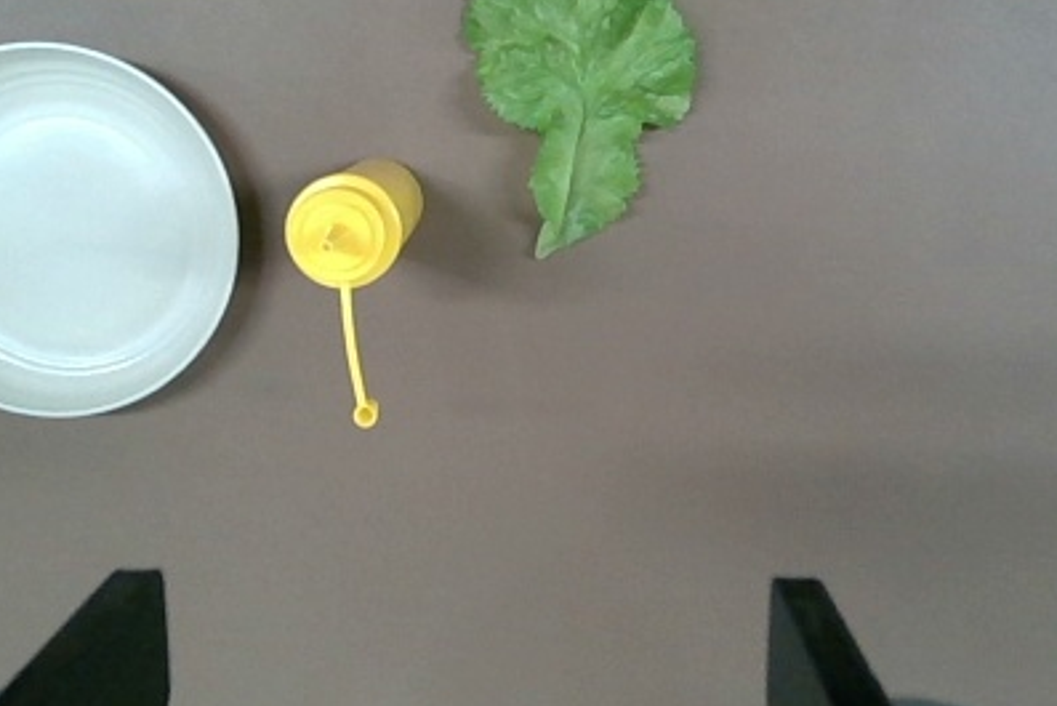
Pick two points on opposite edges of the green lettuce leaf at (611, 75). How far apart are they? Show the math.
True size ≈ 10.8 cm
Edges: (496, 114), (693, 49)
Apparent size = √((693 − 496)² + (114 − 49)²) = 207 px
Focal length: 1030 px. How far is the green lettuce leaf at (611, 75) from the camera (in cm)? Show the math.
Distance = focal length × true size / apparent size = 1030 × 10.8 / 207 = 53.7 cm
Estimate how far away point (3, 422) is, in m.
0.569
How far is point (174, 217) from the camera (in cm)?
54.9
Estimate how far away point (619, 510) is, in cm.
58.3
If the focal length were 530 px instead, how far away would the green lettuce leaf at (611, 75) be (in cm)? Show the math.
Distance = focal length × true size / apparent size = 530 × 10.8 / 207 = 27.7 cm
